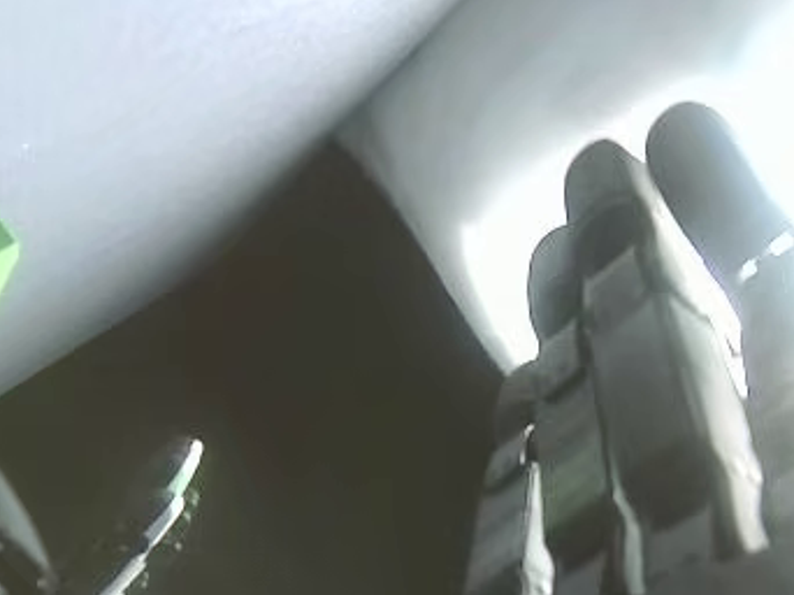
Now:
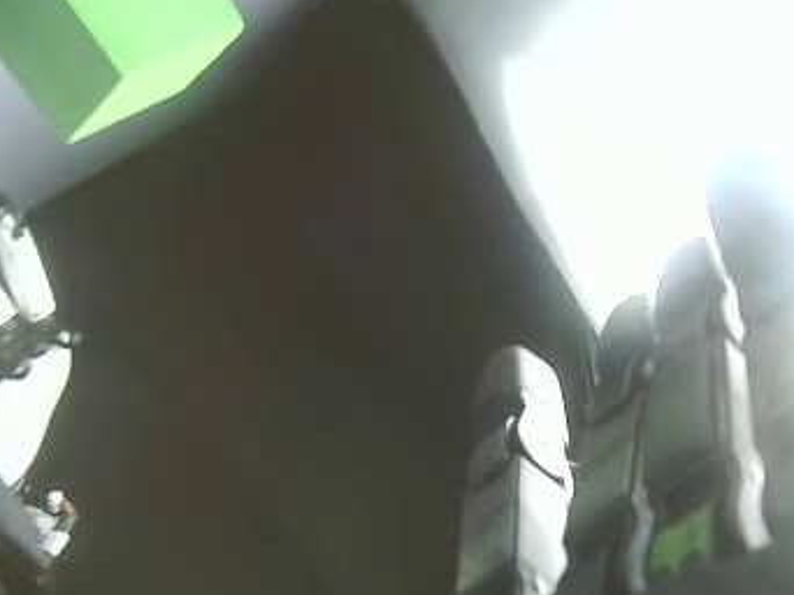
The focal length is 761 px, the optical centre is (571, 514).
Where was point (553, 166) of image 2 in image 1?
[512, 311]
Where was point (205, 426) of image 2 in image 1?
[194, 570]
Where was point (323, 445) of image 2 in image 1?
[310, 579]
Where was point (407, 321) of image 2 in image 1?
[386, 456]
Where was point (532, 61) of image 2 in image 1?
[486, 225]
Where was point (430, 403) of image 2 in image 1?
[412, 530]
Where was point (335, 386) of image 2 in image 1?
[319, 522]
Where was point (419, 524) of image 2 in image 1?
out of view
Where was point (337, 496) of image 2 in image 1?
out of view
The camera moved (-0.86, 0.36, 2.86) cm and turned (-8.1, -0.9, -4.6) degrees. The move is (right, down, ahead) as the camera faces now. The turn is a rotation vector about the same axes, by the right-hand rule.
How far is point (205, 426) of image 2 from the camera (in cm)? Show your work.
Same point in image 1: (194, 570)
Lens distortion: small
Corrected for the turn = (194, 570) rotated by (8.1, 0.9, 4.6) degrees = (209, 433)
Parallax in y = 433 − 426 = 7 px, too small to triangulate
Estimated depth ≈ 86.8 cm
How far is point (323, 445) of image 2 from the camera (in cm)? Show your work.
Same point in image 1: (310, 579)
Lens distortion: small
Corrected for the turn = (310, 579) rotated by (8.1, 0.9, 4.6) degrees = (323, 451)
Parallax in y = 451 − 445 = 6 px, too small to triangulate
Estimated depth ≈ 88.0 cm
